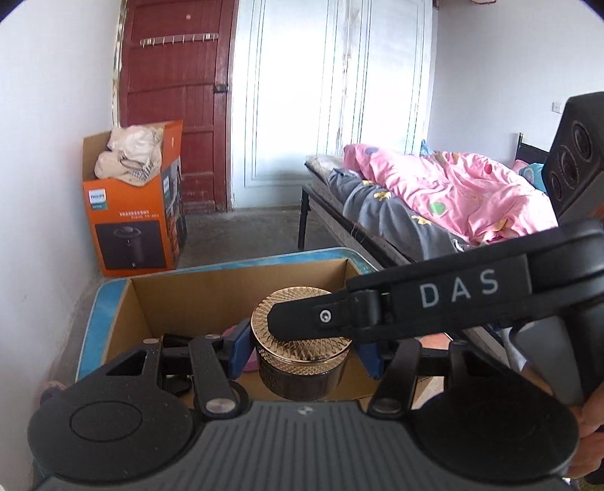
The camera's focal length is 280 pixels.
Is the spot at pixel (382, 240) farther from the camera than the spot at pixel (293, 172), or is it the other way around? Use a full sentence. In this photo, of the spot at pixel (382, 240) and the spot at pixel (293, 172), the more distant one is the spot at pixel (293, 172).
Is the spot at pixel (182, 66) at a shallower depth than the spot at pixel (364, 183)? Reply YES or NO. NO
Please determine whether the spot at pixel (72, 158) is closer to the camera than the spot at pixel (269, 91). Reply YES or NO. YES
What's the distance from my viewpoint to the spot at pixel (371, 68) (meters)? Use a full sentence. The spot at pixel (371, 68) is at a depth of 1.87 metres.
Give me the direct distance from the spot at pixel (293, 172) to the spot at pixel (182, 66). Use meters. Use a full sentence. The straight-line distance between the spot at pixel (293, 172) and the spot at pixel (182, 66) is 1.20 metres.
